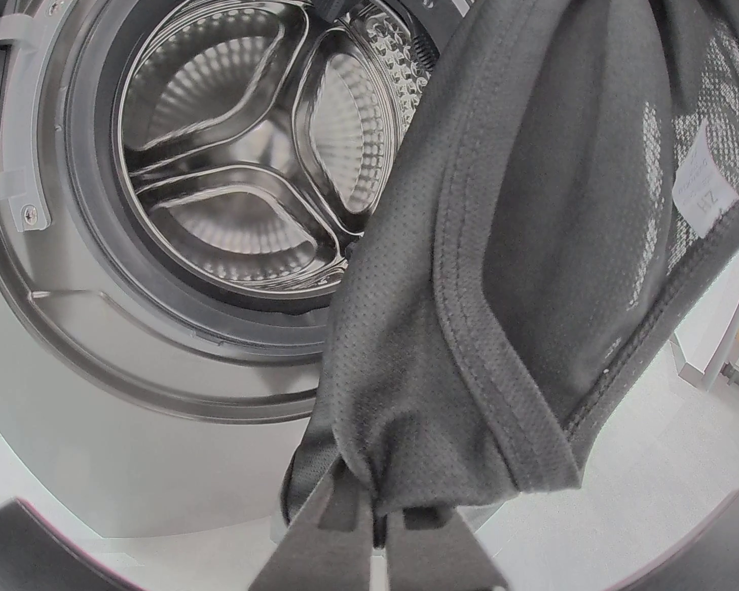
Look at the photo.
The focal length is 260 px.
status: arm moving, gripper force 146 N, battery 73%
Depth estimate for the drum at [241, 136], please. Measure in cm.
32.9

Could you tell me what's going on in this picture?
A gripper is holding a dark mesh garment in front of an open front-loading washing machine.

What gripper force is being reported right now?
146 N

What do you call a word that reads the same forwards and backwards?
A palindrome

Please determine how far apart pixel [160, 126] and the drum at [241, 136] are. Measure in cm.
12.4

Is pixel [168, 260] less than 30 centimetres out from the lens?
Yes

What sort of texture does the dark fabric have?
A fine mesh with tiny holes

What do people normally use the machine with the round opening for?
It is normally used for washing clothes.

